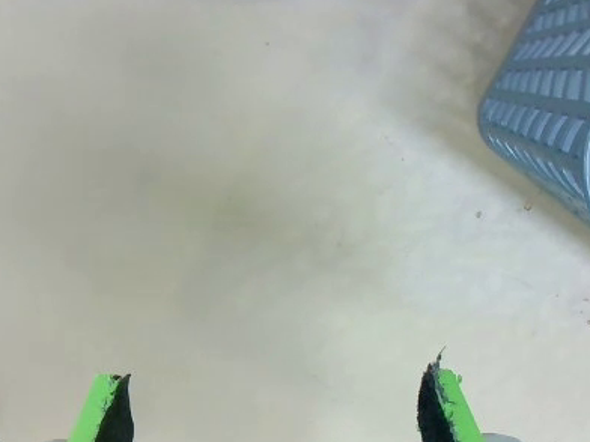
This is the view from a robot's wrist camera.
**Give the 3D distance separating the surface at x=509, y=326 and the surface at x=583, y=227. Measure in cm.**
Roughly 6.6 cm in a straight line.

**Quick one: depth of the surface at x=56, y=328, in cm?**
About 27.4 cm from the camera.

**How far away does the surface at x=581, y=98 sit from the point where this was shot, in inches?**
Roughly 5.4 in.

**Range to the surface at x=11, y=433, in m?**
Looks like 0.296 m.

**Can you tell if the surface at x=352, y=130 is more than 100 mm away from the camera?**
Yes

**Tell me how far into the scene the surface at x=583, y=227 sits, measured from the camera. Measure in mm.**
It's 259 mm away.

